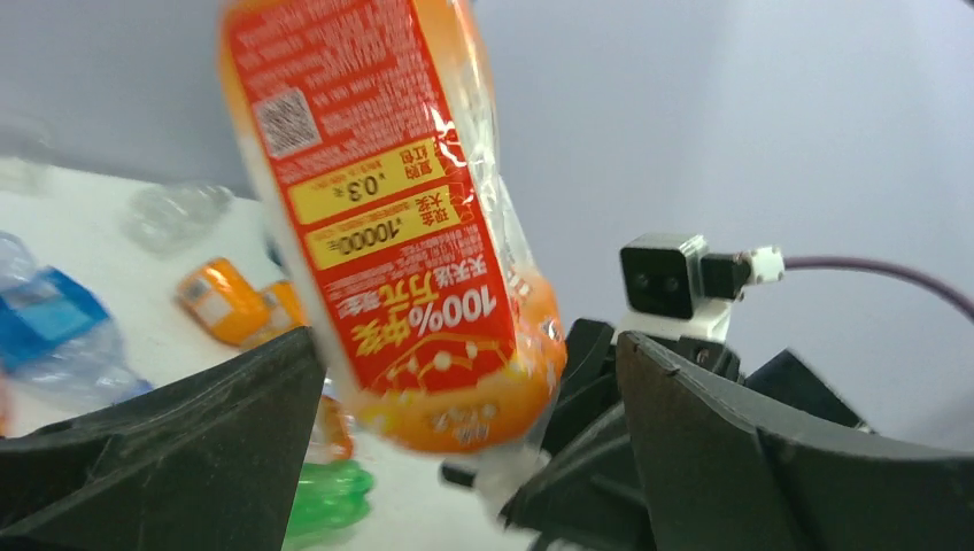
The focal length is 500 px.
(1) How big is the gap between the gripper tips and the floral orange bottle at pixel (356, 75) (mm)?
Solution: 77
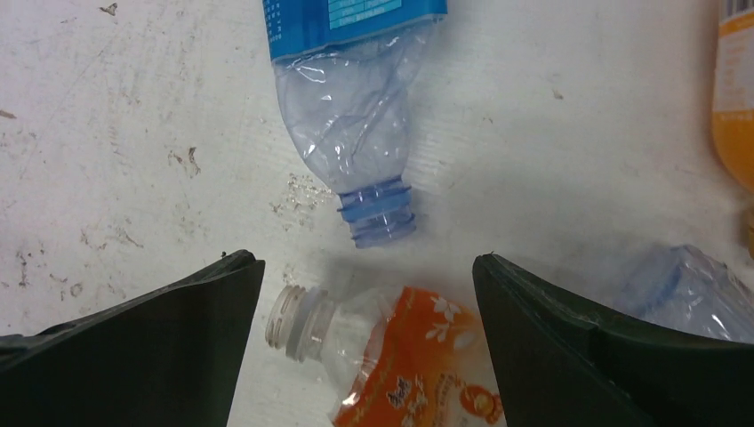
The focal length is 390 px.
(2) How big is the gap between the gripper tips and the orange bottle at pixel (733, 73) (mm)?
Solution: 145
